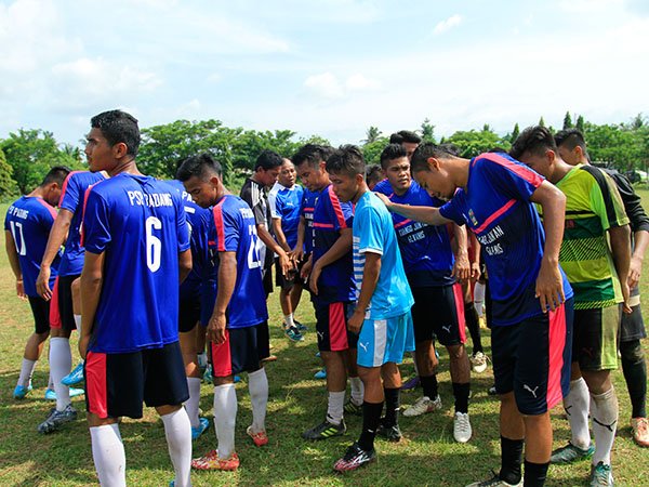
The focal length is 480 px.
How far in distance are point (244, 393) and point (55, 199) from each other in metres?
3.04

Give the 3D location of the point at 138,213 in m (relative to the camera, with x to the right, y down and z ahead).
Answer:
(-1.11, -0.18, 2.90)

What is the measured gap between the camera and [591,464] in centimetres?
357

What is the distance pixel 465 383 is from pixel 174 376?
2.48m

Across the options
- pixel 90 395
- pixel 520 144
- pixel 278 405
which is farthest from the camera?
pixel 278 405

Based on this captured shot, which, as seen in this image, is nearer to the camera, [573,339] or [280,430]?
[573,339]

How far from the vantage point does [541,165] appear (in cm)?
337

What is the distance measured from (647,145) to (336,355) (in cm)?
7490

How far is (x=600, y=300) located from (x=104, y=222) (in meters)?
3.32

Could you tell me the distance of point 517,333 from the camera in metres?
2.90

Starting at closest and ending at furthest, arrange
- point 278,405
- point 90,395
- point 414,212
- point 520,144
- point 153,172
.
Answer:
point 90,395
point 520,144
point 414,212
point 278,405
point 153,172

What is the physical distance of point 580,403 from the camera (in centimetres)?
369

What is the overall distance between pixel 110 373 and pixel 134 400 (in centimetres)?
22

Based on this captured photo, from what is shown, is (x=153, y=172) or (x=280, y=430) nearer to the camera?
(x=280, y=430)

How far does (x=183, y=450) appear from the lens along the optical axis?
3.18 m

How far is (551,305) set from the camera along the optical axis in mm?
2721

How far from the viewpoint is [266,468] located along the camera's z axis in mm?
3809

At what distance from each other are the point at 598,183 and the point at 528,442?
1.83 m

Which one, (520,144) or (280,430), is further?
(280,430)

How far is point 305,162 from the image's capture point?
4.89m

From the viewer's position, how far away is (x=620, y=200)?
11.1 feet

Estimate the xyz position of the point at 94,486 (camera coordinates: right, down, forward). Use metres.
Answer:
(-1.73, 1.83, 3.64)

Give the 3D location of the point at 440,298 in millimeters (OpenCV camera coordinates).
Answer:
(1031, 484, 4281)
